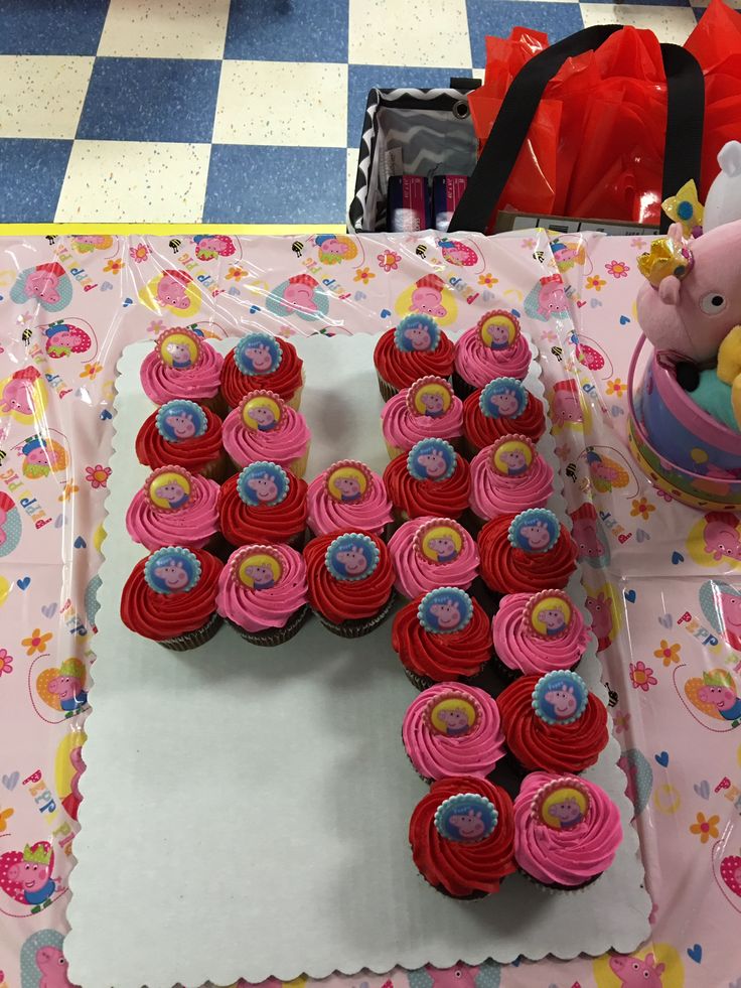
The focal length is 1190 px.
Judge whether the pink frosted cupcake at (453,732) lies more than 1200mm away from the camera. True or false?
False.

Next, the distance between the cupcake topper at (466,818) and the white cake board at (286,784).
Approximately 142mm.

Which is farther out, the black bag handle at (531,101) or the white cake board at (286,784)?
The black bag handle.

What's the depth of the cupcake topper at (466,818) in this frame?
Approximately 757mm.

Report the point-to-point distance between the black bag handle at (531,101) and the cupcake at (463,837).
Approximately 674mm.

Give me the range from the camera to the number one cupcake arrangement at (383,555).
Approximately 870mm.

